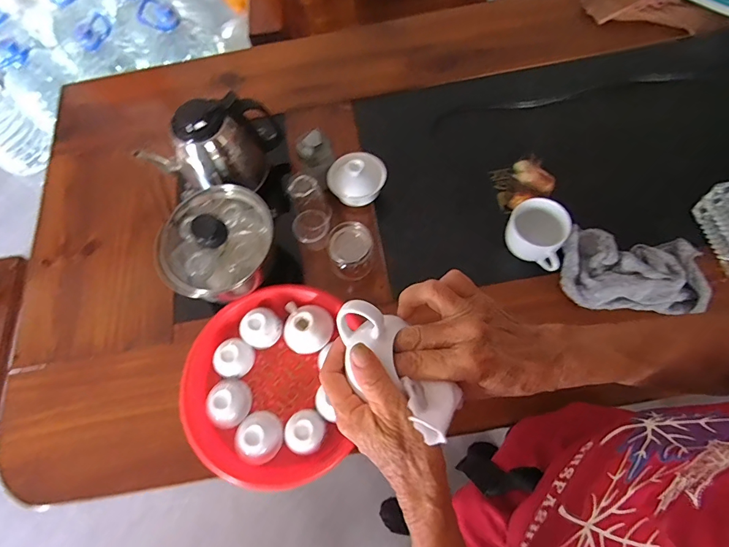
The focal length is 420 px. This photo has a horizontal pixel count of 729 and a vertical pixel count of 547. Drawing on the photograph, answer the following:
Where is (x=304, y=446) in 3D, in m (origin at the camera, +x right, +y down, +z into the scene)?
(-0.074, 0.213, 0.519)

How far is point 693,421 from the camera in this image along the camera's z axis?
27.0 centimetres

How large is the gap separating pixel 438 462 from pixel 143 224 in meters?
0.631

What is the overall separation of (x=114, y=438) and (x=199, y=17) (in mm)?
1635

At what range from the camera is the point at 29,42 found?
1480mm

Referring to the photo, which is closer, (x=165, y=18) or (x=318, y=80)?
(x=318, y=80)

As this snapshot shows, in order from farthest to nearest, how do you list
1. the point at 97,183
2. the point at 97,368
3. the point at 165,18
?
the point at 165,18, the point at 97,183, the point at 97,368

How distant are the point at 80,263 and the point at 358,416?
605mm

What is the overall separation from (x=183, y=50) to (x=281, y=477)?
137.6 centimetres

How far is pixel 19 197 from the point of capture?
68.58 inches

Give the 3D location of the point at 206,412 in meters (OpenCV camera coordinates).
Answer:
(-0.207, 0.181, 0.549)

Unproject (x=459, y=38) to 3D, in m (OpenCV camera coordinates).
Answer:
(0.180, -0.444, 0.795)

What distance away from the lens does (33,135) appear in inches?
71.29

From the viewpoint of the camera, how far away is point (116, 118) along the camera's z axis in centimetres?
79.7

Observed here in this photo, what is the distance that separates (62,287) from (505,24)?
898mm

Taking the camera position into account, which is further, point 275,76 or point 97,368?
point 275,76

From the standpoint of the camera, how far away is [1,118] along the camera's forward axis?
1.480 m

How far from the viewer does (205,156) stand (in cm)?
61.5

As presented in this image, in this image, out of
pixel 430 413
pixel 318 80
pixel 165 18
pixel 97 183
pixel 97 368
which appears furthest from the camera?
pixel 165 18

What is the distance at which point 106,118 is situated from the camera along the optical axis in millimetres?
797

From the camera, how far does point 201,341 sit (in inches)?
22.77

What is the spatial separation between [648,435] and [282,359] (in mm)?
429

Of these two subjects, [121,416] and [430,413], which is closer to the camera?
[430,413]
